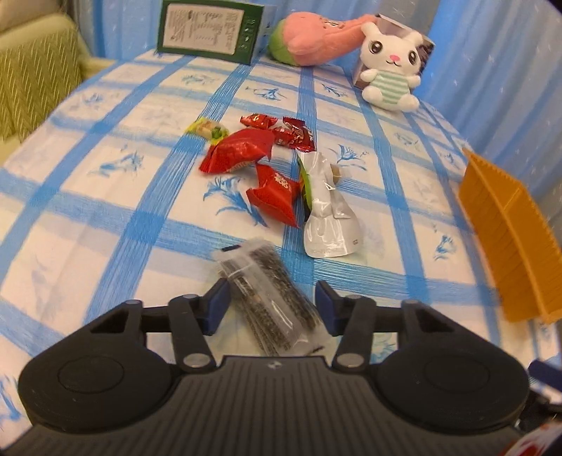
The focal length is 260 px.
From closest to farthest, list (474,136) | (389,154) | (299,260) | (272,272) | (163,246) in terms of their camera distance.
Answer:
(272,272) < (163,246) < (299,260) < (389,154) < (474,136)

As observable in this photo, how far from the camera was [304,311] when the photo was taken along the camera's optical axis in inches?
5.84

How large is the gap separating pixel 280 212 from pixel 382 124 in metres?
0.323

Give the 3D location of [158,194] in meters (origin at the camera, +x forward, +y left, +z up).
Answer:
(0.211, 0.100, 0.024)

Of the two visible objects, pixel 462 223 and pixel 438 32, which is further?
pixel 438 32

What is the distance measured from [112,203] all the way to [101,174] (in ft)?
0.143

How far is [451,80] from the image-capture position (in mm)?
601

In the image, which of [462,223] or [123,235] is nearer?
[123,235]

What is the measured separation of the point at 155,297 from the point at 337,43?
577mm

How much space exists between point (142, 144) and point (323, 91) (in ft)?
1.131

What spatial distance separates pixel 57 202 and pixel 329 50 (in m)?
0.563

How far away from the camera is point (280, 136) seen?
11.21 inches

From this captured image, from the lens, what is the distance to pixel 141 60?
1.271 feet

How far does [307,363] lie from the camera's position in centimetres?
5.9

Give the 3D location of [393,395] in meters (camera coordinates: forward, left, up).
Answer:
(0.045, -0.027, -0.039)

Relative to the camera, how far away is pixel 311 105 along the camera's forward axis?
15.12 inches

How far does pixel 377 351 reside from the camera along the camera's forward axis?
166 mm

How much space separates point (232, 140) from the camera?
0.227 metres

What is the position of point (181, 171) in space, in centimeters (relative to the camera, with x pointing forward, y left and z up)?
(23.4, 8.7, 4.7)

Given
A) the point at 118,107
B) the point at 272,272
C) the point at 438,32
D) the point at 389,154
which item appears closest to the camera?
the point at 272,272

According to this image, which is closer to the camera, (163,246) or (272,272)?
(272,272)

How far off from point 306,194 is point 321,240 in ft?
0.147

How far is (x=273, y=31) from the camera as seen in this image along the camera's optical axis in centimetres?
47.5
